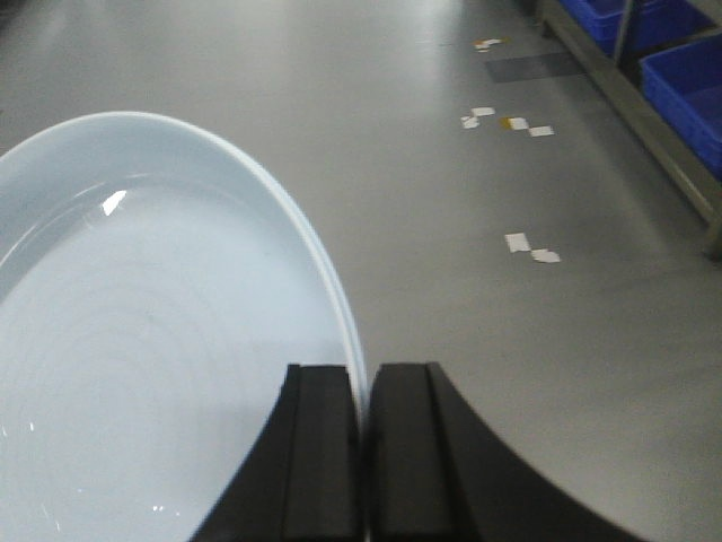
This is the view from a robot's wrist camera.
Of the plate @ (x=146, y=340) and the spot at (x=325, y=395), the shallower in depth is the spot at (x=325, y=395).
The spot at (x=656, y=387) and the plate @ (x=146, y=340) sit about 48.9 in from each other.
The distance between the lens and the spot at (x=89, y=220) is 7.4 in.
